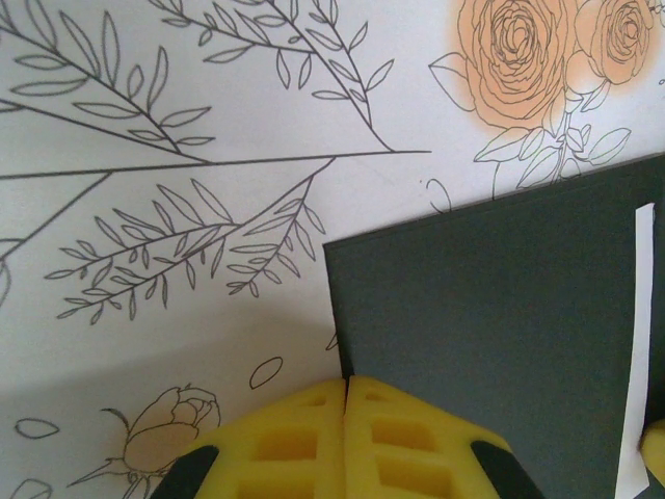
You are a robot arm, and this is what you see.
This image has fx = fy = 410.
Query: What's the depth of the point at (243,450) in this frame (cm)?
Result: 6.4 centimeters.
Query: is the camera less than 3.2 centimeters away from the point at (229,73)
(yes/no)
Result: No.
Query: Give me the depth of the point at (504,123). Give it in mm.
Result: 100 millimeters.
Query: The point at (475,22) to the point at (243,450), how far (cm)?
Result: 9.8 centimeters.
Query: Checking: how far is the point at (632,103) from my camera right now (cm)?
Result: 12.2 centimeters.
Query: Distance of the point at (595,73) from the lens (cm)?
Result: 11.1 centimeters.
